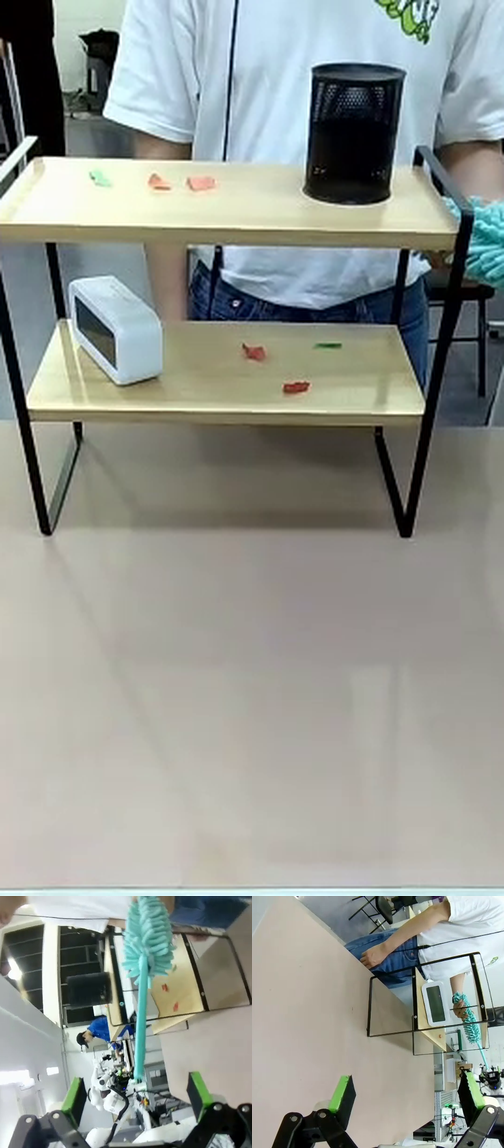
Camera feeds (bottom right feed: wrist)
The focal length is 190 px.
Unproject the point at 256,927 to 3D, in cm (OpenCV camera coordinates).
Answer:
(-23.2, -17.9, 27.8)

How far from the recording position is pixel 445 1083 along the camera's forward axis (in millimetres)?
1900

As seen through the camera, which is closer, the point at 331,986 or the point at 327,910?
the point at 331,986

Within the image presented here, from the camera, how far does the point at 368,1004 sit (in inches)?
23.64

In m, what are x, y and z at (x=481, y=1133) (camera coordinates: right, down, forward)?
(0.045, 0.049, 0.065)

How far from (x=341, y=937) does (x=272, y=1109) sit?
5.435 ft

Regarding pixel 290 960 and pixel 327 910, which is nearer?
pixel 290 960

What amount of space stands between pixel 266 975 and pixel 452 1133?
2.76 metres

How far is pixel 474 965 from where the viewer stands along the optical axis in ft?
1.50

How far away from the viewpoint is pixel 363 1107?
1.617ft

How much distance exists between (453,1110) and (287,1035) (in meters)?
2.08

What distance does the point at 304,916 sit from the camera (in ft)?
1.27

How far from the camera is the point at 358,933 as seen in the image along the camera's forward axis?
189.5 cm

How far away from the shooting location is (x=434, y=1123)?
75.84 inches

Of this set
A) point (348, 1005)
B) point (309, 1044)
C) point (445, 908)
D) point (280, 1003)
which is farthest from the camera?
point (445, 908)

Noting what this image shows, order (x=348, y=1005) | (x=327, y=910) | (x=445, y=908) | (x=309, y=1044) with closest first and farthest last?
(x=309, y=1044) → (x=348, y=1005) → (x=445, y=908) → (x=327, y=910)

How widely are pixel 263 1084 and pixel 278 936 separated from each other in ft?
0.93

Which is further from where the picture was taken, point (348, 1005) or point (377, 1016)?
point (377, 1016)

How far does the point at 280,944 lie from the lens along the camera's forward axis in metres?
0.33

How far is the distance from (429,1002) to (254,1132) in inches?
20.58

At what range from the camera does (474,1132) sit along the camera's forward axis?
67 millimetres

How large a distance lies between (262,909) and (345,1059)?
1.20 meters

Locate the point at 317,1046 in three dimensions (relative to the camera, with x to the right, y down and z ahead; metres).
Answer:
(-0.130, 0.052, 0.392)
